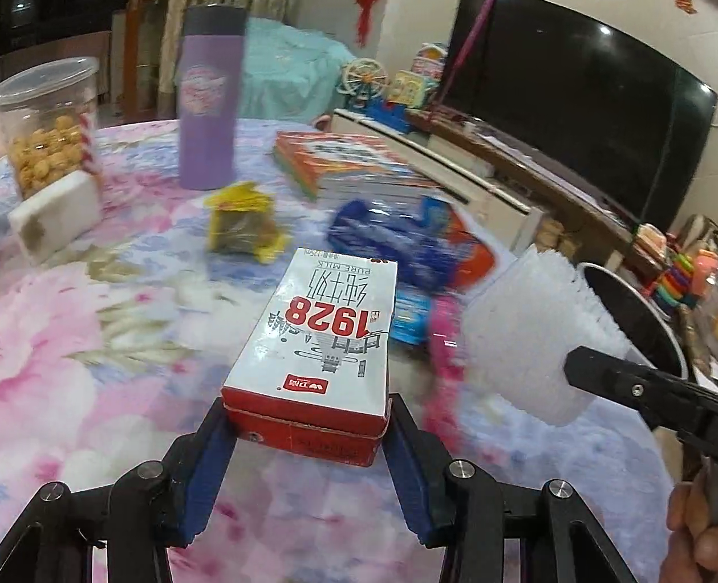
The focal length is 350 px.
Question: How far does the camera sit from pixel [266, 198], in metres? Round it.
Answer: Pixel [266, 198] sits about 0.26 m away.

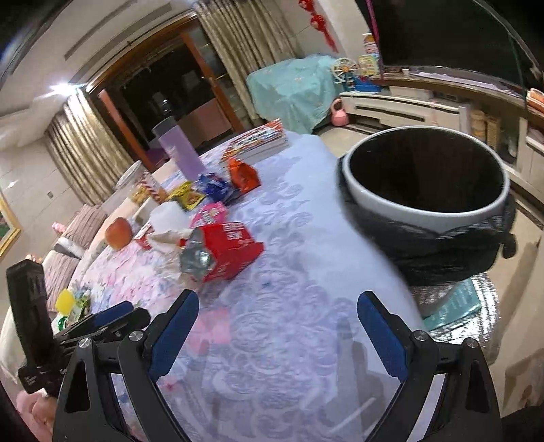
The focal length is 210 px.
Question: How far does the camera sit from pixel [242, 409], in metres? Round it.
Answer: Pixel [242, 409] sits about 0.11 m away.

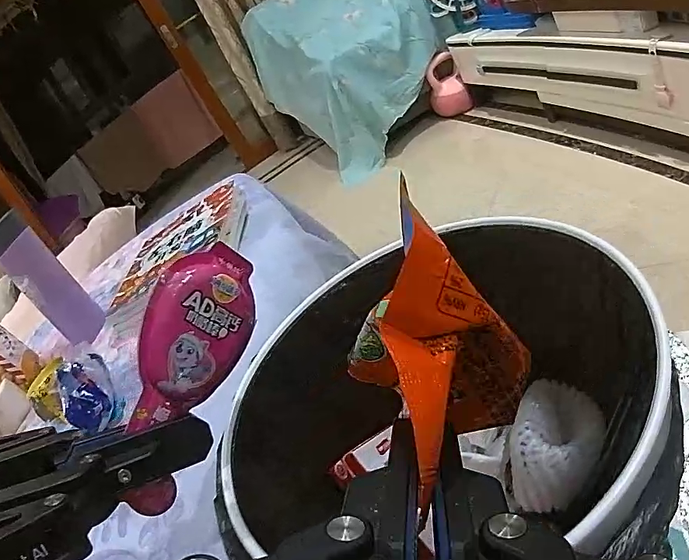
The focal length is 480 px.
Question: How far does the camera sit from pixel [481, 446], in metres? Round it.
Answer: Pixel [481, 446] sits about 0.28 m away.

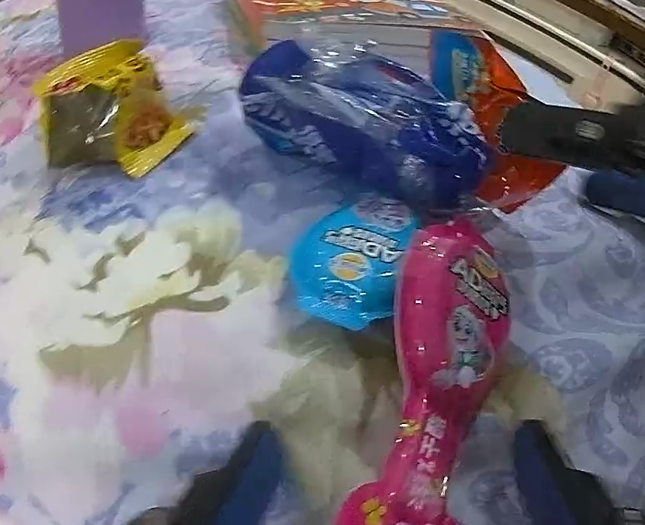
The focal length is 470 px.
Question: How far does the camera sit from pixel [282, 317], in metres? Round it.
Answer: Pixel [282, 317] sits about 0.14 m away.

